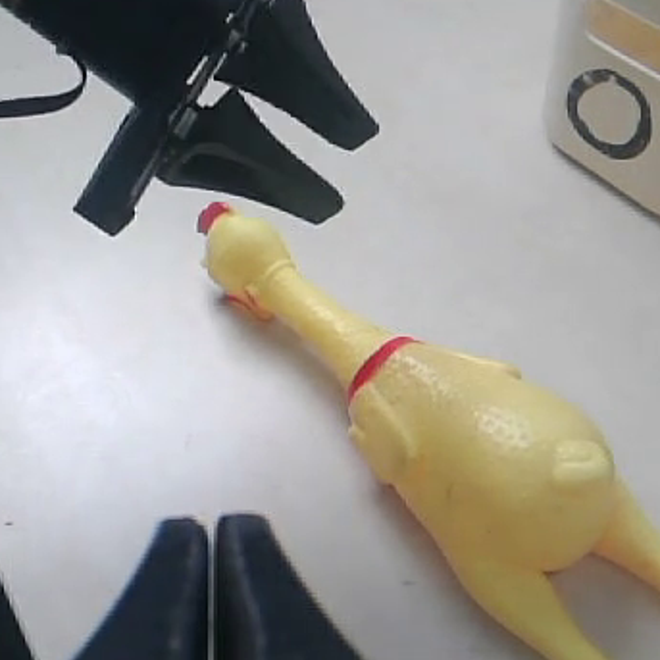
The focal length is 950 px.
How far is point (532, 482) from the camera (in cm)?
38.7
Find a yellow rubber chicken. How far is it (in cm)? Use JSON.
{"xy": [507, 472], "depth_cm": 39.2}
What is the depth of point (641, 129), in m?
0.550
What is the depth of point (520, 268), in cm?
56.6
